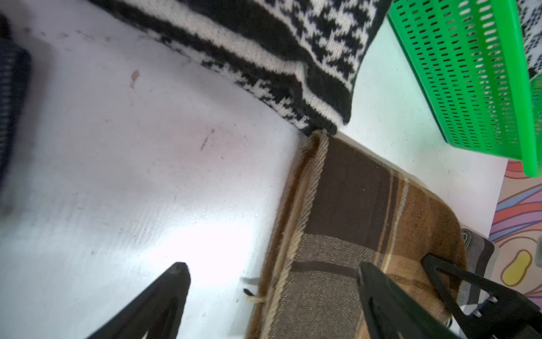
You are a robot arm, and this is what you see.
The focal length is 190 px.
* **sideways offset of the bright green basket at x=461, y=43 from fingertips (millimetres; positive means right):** +191
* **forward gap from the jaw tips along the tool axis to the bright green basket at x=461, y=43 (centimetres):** 16
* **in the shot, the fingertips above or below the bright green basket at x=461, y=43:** below
